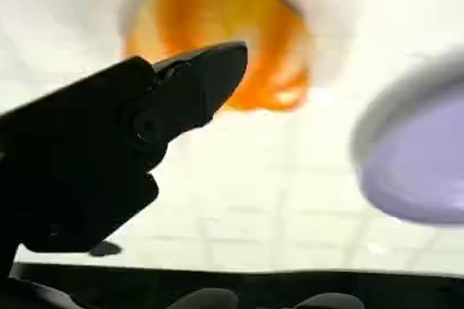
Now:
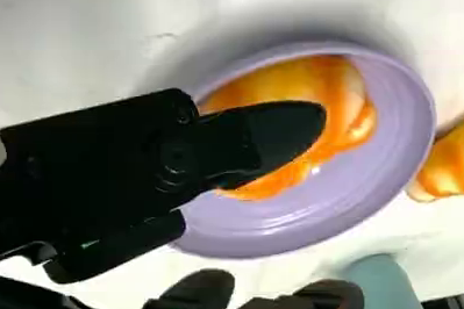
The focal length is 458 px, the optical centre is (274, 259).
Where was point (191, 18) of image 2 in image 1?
[443, 44]
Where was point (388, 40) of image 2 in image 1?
out of view
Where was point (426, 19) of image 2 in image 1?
out of view
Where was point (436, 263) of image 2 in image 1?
out of view
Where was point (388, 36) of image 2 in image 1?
out of view
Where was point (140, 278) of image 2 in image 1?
[336, 222]
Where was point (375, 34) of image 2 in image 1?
out of view
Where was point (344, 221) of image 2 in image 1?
out of view
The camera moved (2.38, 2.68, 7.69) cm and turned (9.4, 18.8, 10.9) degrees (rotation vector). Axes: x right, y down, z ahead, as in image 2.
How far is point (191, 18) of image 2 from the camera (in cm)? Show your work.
Same point in image 1: (443, 44)
Lens distortion: small
Corrected for the turn = (443, 44) rotated by (-9.4, -18.8, -10.9) degrees = (249, 127)
Disparity in y = 127 - 18 = 109 px
Pixels from centre = 127 - 259 = -132 px
Depth = (focal length * move down - pixels from centre * move ahead) / disparity = (458 * 2.68 - (-132) * 7.69) / 109 = (1227.44 - (-1015.08)) / 109 = 2242.52 / 109 = 20.6 cm
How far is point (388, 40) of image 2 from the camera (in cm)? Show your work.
Same point in image 1: out of view, so can't triangulate
Estimated depth: about 24.9 cm
